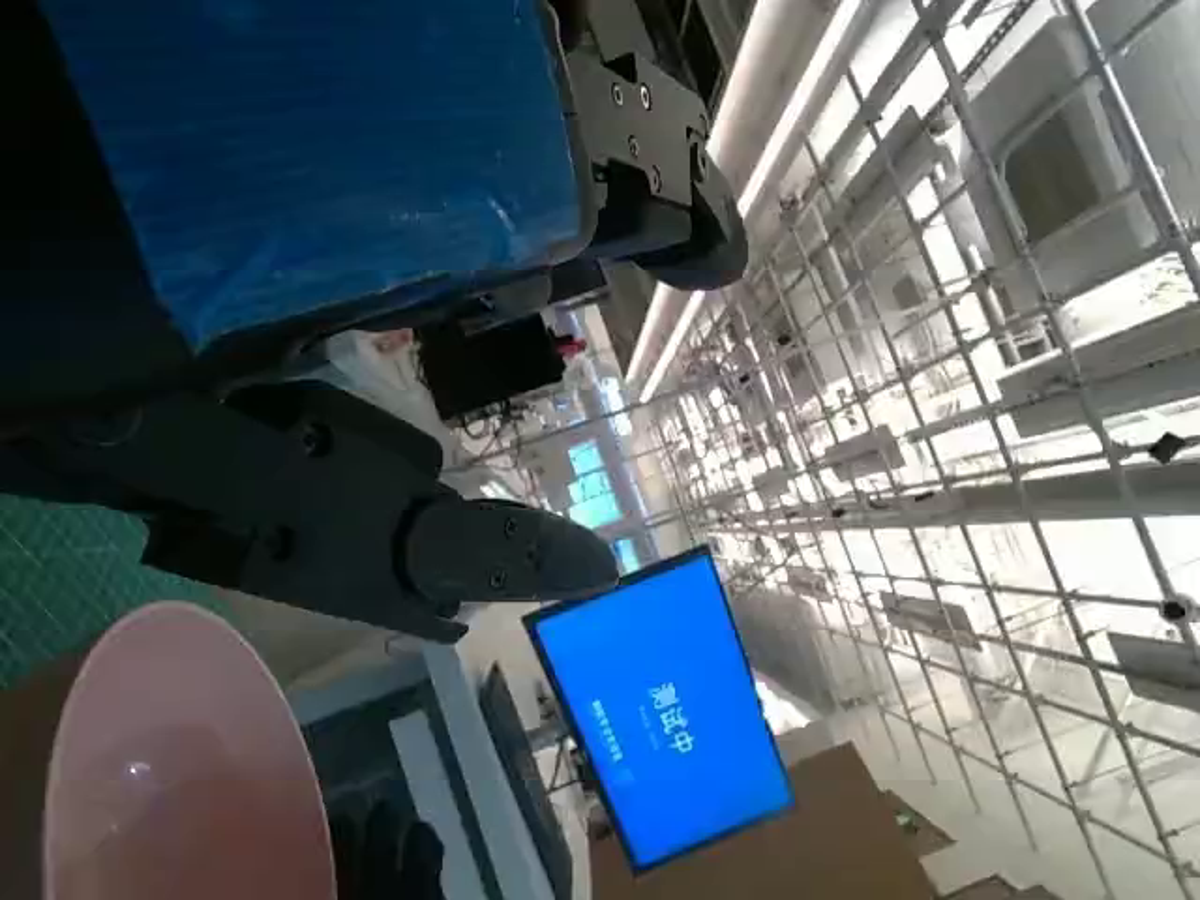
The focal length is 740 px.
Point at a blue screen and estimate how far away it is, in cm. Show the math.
Pixel: (657, 734)
Edge pixels: (578, 745), (752, 676)
Size in the image = √((752 − 578)² + (745 − 676)²) = 187 px
True size ≈ 31.8 cm
Distance from the camera = focal length × true size ÷ size in the image = 740 × 31.8 ÷ 187 = 125.8 cm
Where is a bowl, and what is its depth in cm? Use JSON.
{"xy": [179, 760], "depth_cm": 33.8}
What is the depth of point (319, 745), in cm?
111.8
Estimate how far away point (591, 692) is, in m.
1.214
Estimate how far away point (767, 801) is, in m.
1.272
